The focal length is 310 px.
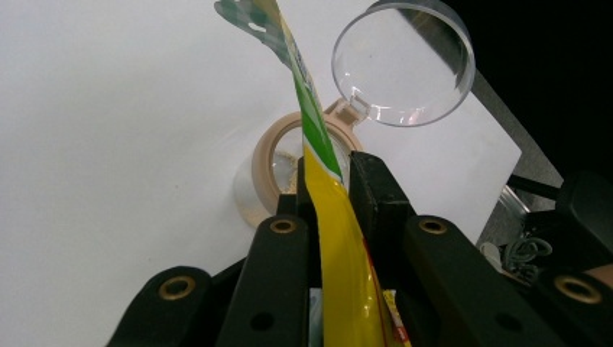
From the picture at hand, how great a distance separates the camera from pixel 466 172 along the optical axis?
15.11 inches

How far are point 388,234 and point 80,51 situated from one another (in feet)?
0.952

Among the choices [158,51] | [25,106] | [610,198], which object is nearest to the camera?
[25,106]

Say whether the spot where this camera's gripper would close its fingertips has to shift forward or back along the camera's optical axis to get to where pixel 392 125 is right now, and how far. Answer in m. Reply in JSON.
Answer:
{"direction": "forward", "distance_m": 0.096}

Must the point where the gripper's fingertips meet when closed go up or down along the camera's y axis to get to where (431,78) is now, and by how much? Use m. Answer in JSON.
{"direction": "up", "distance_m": 0.059}

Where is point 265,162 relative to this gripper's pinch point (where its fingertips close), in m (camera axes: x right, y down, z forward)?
(-0.035, -0.009, 0.082)

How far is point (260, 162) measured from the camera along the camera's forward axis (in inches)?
7.59

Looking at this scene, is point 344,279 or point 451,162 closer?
point 344,279

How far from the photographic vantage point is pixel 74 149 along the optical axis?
0.236 metres

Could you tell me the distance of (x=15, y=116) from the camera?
0.742ft

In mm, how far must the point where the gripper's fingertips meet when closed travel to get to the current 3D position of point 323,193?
20

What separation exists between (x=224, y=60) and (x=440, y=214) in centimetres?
28.2

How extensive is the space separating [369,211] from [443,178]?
31.9 cm

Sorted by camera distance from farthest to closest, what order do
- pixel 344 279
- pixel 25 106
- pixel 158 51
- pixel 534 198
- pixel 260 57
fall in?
pixel 534 198, pixel 260 57, pixel 158 51, pixel 25 106, pixel 344 279

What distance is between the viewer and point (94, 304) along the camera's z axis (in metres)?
0.220

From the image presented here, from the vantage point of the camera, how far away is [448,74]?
0.584ft

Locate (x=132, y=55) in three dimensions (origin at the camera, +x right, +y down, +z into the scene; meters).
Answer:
(-0.149, -0.101, 0.267)

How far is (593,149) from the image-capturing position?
1.083 metres

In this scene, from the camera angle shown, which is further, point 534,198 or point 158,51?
point 534,198

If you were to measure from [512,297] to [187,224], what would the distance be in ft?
0.790

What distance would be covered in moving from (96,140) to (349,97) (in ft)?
0.646

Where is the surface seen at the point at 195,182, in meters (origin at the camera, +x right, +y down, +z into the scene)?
(-0.093, 0.008, 0.264)

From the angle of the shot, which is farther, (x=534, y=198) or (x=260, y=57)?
(x=534, y=198)

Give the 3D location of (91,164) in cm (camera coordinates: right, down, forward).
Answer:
(-16.4, -0.7, 23.8)

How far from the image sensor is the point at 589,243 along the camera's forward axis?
349mm

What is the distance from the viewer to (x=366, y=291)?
76 millimetres

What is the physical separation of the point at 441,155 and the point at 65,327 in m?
0.385
